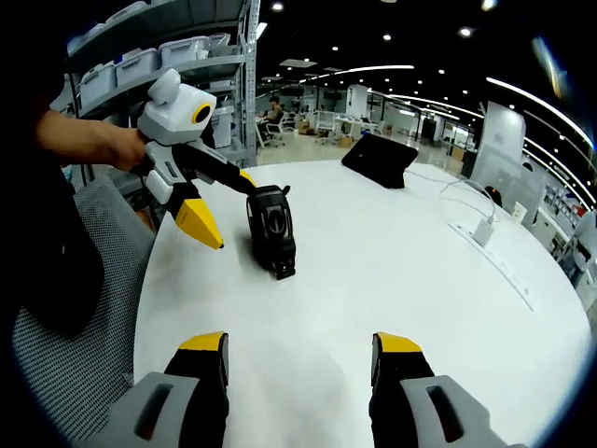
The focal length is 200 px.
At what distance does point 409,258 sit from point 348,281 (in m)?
0.12

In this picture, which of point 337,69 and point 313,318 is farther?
point 337,69

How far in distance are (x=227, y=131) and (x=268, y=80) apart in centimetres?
551.7

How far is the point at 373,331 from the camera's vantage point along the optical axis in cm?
17.8

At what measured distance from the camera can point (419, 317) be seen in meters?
0.19

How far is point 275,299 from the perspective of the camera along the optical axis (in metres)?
0.21

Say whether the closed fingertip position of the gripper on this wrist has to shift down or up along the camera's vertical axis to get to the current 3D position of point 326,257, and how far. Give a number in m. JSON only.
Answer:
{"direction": "up", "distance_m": 0.035}

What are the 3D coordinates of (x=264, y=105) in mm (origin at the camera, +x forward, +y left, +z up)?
(4670, 1028, 3756)

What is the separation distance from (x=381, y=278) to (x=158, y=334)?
0.28 m

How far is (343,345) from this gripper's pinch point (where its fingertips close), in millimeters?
70

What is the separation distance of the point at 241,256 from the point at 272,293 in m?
0.08

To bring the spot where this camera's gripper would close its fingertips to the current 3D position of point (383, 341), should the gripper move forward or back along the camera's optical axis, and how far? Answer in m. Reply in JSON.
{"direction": "back", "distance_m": 0.038}

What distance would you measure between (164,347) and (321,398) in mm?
161

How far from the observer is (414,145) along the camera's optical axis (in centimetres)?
401.0

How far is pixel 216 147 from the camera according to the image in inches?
41.00

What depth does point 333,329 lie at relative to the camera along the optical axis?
0.18 meters

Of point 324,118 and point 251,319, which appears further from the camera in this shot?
point 324,118

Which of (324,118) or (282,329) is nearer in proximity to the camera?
(282,329)

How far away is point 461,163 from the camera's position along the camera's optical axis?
349.4 centimetres

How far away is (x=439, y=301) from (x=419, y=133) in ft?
20.17

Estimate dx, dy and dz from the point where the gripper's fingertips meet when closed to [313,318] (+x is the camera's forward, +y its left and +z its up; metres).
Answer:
(0.066, -0.010, -0.022)

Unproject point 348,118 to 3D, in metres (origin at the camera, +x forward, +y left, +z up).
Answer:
(4.127, -1.178, 2.943)

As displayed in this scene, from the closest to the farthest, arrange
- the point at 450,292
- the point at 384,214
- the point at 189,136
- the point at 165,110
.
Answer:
1. the point at 165,110
2. the point at 189,136
3. the point at 450,292
4. the point at 384,214

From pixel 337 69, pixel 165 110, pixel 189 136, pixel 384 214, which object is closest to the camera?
pixel 165 110

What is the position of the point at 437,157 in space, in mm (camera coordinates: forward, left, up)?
(3705, -3345, 1970)

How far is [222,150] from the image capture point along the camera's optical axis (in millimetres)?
1018

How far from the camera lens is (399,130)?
4503mm
